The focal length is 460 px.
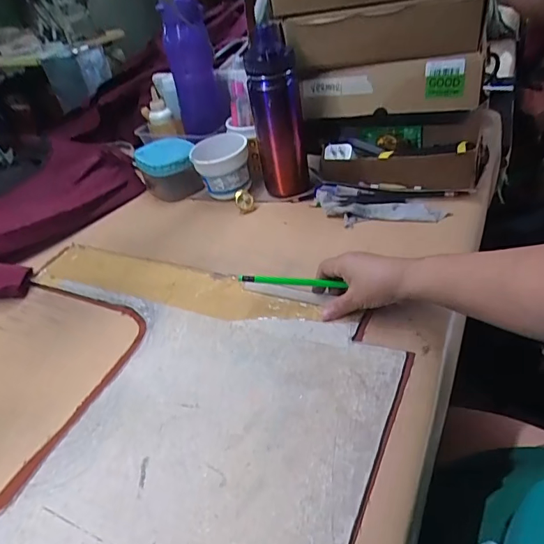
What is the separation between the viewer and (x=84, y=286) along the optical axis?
60.5cm

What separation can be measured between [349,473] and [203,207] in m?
0.500

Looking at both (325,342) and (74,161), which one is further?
(74,161)

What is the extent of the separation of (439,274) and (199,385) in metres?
0.251

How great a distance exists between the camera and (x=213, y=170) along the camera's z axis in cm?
69.9

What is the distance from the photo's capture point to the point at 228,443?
0.394m

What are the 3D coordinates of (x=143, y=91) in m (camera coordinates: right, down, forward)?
(-0.249, -0.350, 0.886)

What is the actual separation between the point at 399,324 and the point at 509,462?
167mm

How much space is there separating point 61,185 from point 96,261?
0.712 feet

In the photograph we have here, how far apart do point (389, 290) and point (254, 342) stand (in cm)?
15.1

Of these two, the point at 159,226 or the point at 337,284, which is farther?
the point at 159,226

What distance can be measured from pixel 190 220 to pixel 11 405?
370 millimetres

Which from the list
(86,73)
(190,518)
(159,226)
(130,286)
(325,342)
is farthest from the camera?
(86,73)

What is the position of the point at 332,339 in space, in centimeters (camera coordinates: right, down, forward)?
(6.2, 6.9, 47.1)

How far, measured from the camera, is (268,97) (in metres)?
0.621

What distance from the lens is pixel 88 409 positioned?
0.442m

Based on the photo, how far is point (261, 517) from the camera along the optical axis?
0.341m

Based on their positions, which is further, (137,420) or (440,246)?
(440,246)

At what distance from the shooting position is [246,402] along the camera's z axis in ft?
1.396

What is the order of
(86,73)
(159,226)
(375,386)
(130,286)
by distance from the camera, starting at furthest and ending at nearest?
(86,73) → (159,226) → (130,286) → (375,386)

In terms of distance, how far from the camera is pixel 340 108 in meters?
0.678

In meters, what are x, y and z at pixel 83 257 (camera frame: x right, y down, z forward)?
(-0.273, -0.021, 0.661)

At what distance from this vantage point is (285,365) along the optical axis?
0.452m
